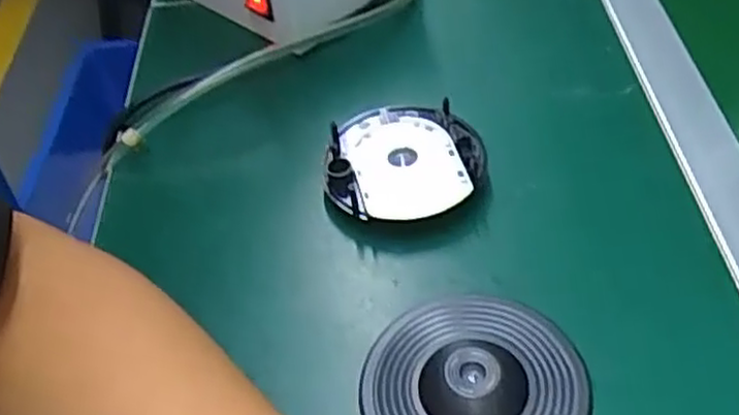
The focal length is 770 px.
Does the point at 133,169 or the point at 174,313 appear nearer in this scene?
the point at 174,313

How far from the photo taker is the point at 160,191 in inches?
19.20

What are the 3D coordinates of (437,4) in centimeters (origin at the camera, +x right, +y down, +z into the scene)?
(5.5, -16.5, 62.3)

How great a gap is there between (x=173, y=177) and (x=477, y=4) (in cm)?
29.1

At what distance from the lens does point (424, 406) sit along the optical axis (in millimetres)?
325

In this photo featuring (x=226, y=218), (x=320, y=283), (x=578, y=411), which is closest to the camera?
(x=578, y=411)

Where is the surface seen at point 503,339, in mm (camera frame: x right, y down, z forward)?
(59, 58, 340)

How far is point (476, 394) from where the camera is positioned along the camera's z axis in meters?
0.32

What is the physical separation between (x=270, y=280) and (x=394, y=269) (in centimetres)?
7.2

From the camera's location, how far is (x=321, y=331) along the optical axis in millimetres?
397

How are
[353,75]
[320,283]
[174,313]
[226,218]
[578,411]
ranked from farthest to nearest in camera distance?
1. [353,75]
2. [226,218]
3. [320,283]
4. [174,313]
5. [578,411]

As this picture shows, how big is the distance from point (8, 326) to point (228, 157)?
20.8cm

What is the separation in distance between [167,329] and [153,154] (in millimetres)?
189

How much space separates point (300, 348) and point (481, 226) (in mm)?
128

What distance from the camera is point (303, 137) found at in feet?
1.64

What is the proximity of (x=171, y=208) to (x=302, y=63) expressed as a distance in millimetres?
152

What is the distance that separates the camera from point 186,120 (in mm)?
513

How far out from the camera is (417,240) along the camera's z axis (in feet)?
1.42

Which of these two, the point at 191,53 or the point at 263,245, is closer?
the point at 263,245

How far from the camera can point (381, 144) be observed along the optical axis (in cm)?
46.5

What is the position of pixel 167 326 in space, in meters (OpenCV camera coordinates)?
(-0.090, 0.053, 0.343)

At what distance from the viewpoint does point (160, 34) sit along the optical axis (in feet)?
1.95

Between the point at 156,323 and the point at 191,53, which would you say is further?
the point at 191,53
